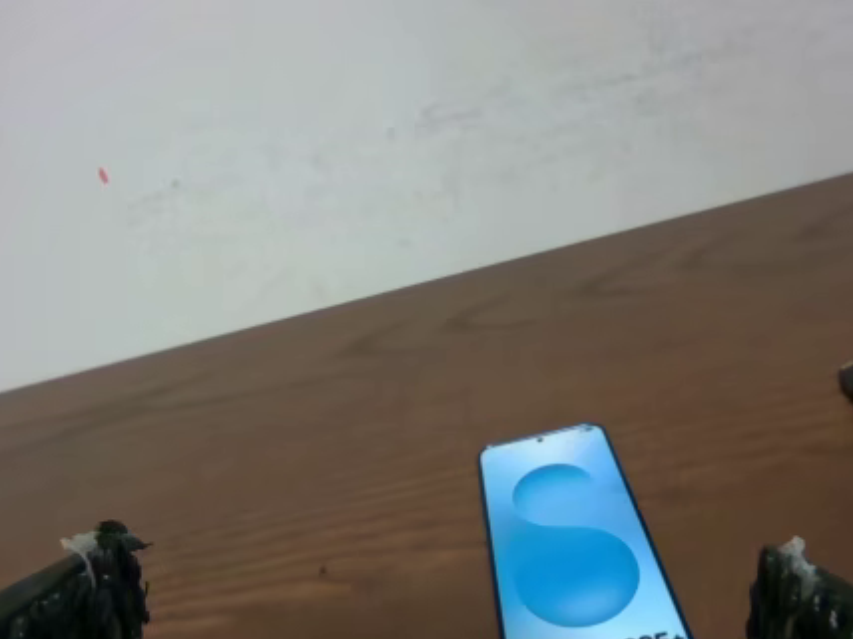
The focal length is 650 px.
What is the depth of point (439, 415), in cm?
42.8
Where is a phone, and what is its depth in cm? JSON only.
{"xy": [594, 634], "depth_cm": 26.2}
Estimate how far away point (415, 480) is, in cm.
37.8
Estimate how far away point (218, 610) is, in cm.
32.6
